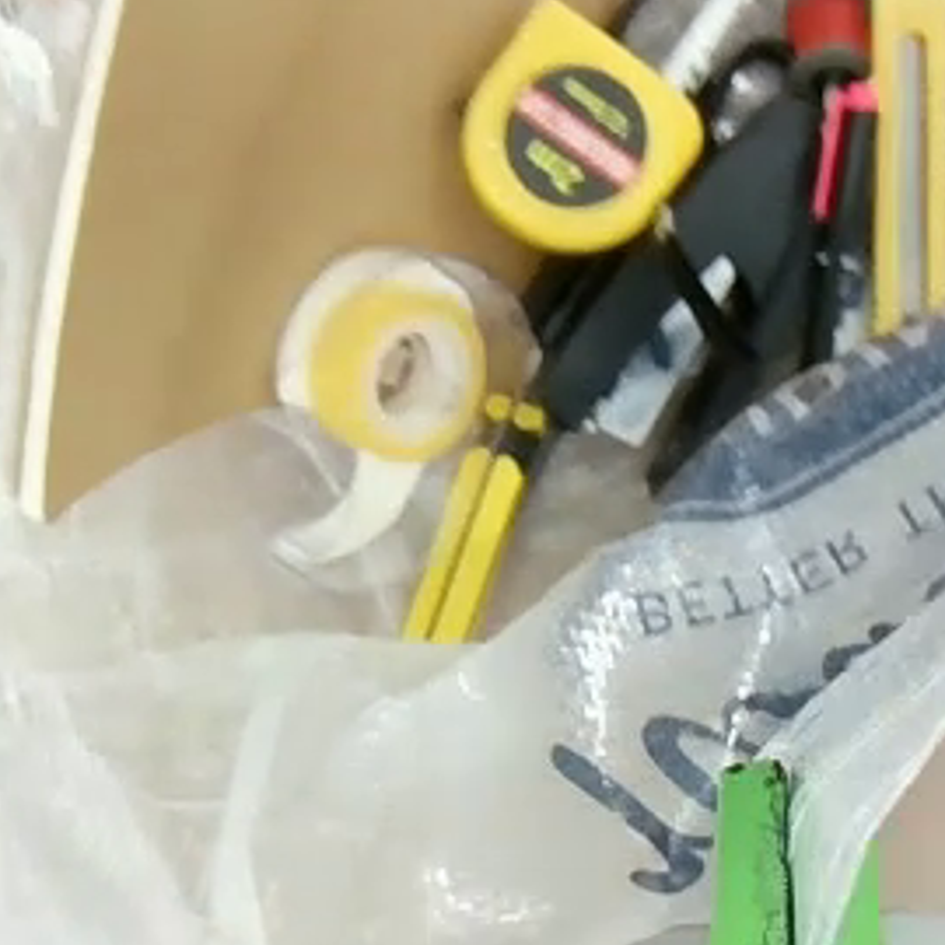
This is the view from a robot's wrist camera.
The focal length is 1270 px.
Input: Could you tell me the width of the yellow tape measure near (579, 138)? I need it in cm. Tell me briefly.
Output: The real width of the yellow tape measure near (579, 138) is roughly 5.8 cm.
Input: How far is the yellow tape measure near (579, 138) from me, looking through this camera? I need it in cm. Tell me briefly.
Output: The camera sees the yellow tape measure near (579, 138) at a depth of 32.6 cm.
